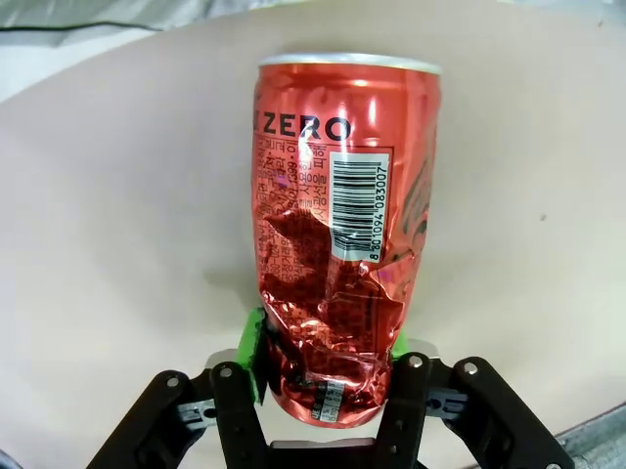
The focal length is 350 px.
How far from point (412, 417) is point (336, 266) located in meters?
0.046

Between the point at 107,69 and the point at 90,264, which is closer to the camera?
the point at 107,69

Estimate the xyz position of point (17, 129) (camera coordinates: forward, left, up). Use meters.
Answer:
(0.113, 0.132, 0.050)

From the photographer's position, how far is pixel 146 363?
0.167 metres

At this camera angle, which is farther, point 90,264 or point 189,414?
point 90,264

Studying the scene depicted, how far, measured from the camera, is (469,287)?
0.154 metres

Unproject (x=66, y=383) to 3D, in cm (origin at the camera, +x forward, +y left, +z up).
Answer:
(17.7, 15.9, -9.2)

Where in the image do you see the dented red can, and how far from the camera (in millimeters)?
(341, 225), 91 millimeters

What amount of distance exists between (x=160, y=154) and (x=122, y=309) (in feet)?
0.260

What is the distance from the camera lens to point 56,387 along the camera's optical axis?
0.179 metres

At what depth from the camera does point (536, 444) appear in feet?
0.218

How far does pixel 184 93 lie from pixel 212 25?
0.026 meters

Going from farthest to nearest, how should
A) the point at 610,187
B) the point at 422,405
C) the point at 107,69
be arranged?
the point at 610,187 → the point at 107,69 → the point at 422,405

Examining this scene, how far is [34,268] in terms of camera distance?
141 millimetres

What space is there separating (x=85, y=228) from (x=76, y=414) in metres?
0.157

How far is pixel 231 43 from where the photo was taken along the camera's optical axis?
108 mm

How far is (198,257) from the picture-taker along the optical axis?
0.465 ft

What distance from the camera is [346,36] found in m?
0.108
